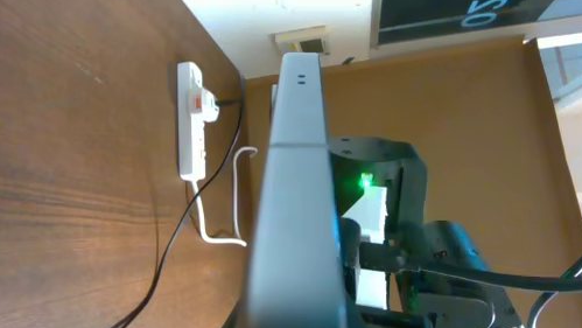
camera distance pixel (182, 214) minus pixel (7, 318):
31.8 cm
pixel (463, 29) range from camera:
97.7 cm
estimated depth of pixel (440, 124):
95.8 cm
